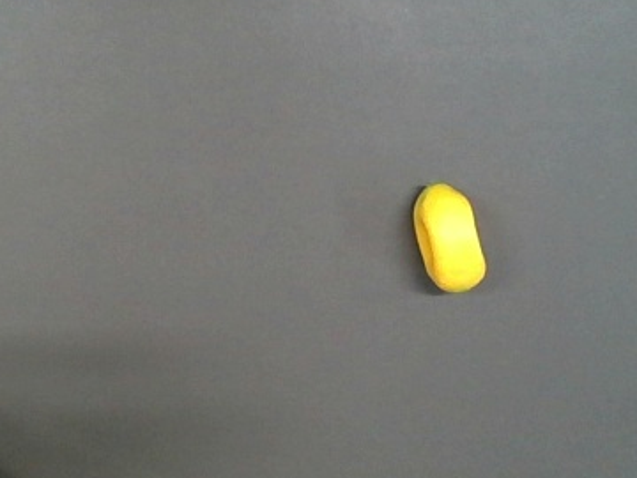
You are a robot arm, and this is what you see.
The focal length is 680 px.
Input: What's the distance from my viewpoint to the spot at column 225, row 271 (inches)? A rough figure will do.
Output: 22 inches
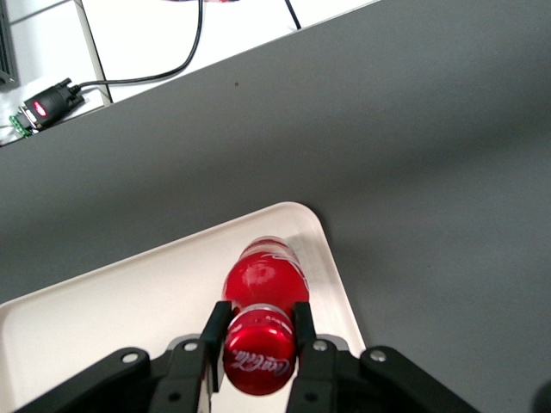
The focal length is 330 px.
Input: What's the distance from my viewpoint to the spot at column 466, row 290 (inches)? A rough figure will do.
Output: 13 inches
